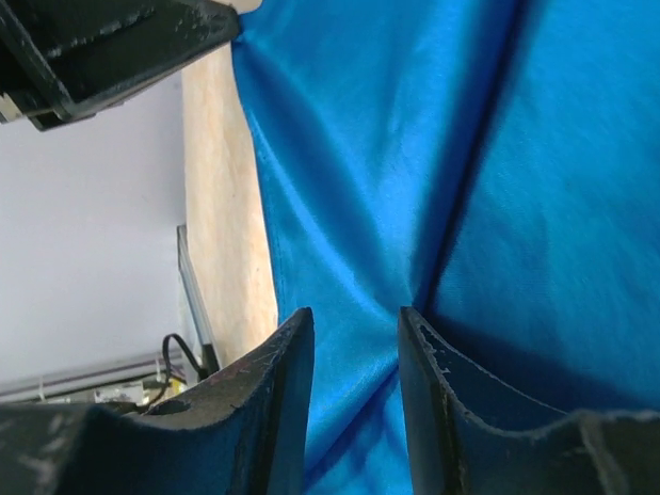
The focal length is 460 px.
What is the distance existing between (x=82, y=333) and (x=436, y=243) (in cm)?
76.0

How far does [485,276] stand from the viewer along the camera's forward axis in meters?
0.114

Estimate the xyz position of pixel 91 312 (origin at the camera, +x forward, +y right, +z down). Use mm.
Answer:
(733, -363, 99)

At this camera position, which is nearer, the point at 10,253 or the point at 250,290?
the point at 250,290

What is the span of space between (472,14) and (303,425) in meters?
0.104

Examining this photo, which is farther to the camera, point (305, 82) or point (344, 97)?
point (305, 82)

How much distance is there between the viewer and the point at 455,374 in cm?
8.9

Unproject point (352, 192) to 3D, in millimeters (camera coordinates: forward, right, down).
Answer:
(168, 8, -20)

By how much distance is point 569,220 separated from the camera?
90 millimetres

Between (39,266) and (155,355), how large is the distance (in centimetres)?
27.1

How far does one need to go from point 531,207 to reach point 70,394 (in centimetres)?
87.7

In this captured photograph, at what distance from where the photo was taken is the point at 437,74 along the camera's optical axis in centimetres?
11.2

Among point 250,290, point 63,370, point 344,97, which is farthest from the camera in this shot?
point 63,370

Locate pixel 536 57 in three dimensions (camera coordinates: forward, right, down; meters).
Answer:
(0.091, 0.043, -0.039)

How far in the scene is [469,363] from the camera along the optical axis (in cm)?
9.6

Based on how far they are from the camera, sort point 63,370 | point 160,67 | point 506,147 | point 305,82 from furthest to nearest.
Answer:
point 63,370 → point 160,67 → point 305,82 → point 506,147

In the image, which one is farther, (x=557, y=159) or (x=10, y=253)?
(x=10, y=253)

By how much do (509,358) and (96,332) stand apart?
0.779 meters

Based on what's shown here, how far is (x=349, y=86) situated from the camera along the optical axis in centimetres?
16.1

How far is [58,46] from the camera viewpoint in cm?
20.5

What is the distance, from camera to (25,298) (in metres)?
0.672

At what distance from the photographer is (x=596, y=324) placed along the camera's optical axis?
0.287 ft

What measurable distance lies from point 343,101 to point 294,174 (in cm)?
4.0
